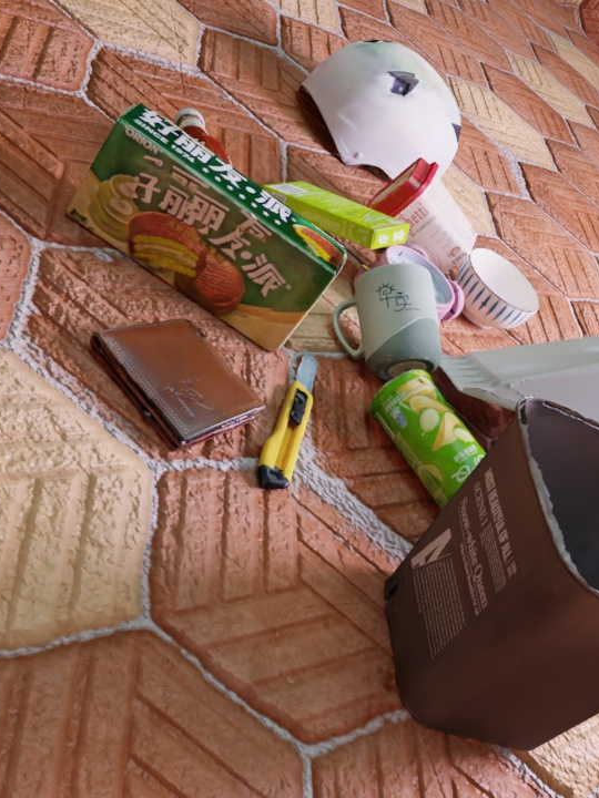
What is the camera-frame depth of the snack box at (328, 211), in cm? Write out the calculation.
Edge pixels: (264, 186), (405, 242)
Actual span across the view ≈ 17.7 cm
Span in the image = √((405 - 264)² + (242 - 186)²) = 152 px
Focal length ≈ 1020 px
Depth = focal length · actual span / span in the image = 1020 · 17.7 / 152 = 118.8 cm
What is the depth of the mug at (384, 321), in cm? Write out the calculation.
Edge pixels: (387, 264), (387, 380)
Actual span across the view ≈ 12.3 cm
Span in the image = 380 - 264 = 116 px
Depth = focal length · actual span / span in the image = 1020 · 12.3 / 116 = 108.2 cm
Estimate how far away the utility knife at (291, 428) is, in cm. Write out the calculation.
Edge pixels: (307, 353), (269, 488)
Actual span across the view ≈ 13.0 cm
Span in the image = √((307 - 269)² + (488 - 353)²) = 140 px
Depth = focal length · actual span / span in the image = 1020 · 13.0 / 140 = 94.7 cm
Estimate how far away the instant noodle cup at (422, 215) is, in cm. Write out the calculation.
Edge pixels: (392, 180), (469, 254)
Actual span across the view ≈ 13.7 cm
Span in the image = √((469 - 392)² + (254 - 180)²) = 107 px
Depth = focal length · actual span / span in the image = 1020 · 13.7 / 107 = 130.6 cm
